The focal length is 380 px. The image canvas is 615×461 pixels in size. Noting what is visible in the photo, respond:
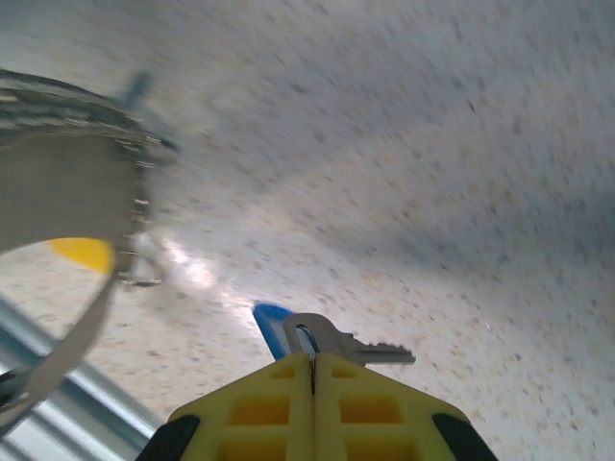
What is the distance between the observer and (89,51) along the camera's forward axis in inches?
7.53

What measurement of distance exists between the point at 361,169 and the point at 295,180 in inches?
1.25

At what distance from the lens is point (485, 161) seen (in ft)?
0.54

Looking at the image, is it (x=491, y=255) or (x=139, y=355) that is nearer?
(x=491, y=255)

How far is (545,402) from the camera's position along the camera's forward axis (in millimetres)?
173

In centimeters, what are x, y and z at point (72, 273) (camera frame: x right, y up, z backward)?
(-13.1, -2.2, -20.6)

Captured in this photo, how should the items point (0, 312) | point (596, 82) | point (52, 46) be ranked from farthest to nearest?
point (0, 312) → point (52, 46) → point (596, 82)

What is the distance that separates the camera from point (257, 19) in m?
0.18

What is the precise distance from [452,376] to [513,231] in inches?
2.90

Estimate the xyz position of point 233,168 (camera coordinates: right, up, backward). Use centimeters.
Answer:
(-3.7, 3.2, -18.5)

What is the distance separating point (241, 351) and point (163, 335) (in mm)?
44

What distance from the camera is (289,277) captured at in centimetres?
18.6

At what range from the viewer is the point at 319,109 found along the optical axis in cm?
17.5

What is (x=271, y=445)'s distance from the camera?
58 millimetres

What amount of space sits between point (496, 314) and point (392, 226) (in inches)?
2.46

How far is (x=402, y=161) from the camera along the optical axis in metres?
0.17

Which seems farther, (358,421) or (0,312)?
(0,312)
